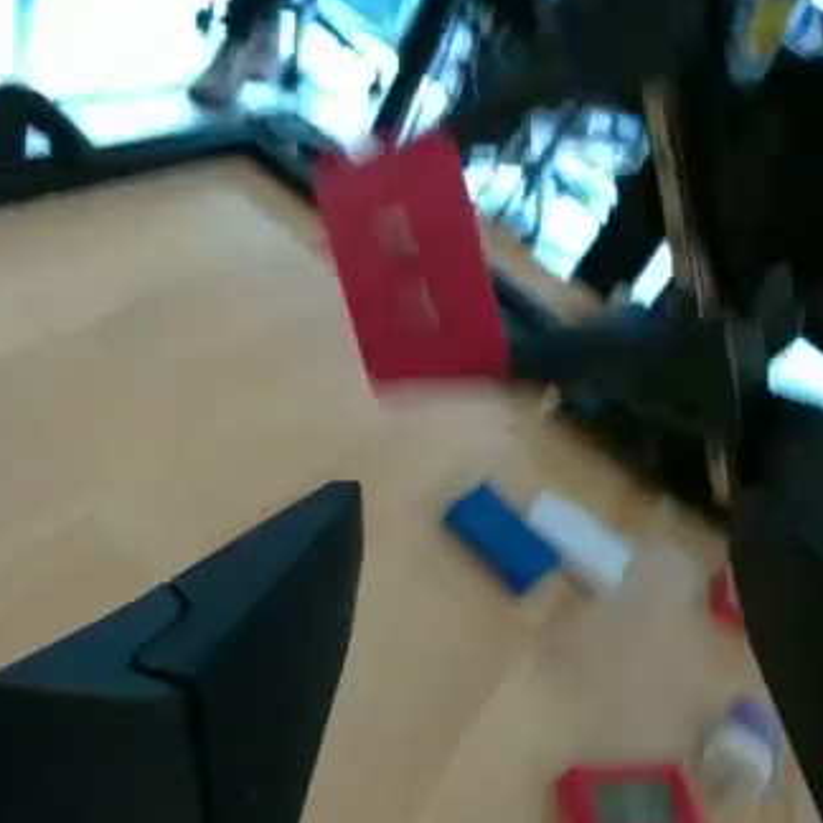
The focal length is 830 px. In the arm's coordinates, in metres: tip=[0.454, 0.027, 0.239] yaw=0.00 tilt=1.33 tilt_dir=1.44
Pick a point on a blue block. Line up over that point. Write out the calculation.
Blue block: at (514, 549)
Where the gripper would land: below the picture
Offset right in the picture ≈ 0.133 m
Offset up in the picture ≈ 0.231 m
Picture right, in the arm's axes = (cos(yaw), sin(yaw)) = (cos(0.00), sin(0.00)) = (1.000, 0.000)
Picture up, in the arm's axes = (-sin(yaw), cos(yaw)) = (0.000, 1.000)
Move = offset right × picture right + offset up × picture up = 0.133 × (1.000, 0.000) + 0.231 × (0.000, 1.000) = (0.133, 0.231) m
New position = tip + move = (0.454, 0.027) + (0.133, 0.231) = (0.587, 0.258) m
Length of the move = √(0.133² + 0.231²) = 0.267 m
Lined up to begin with (within 0.02 m)? 0.267 ≥ 0.02, so no
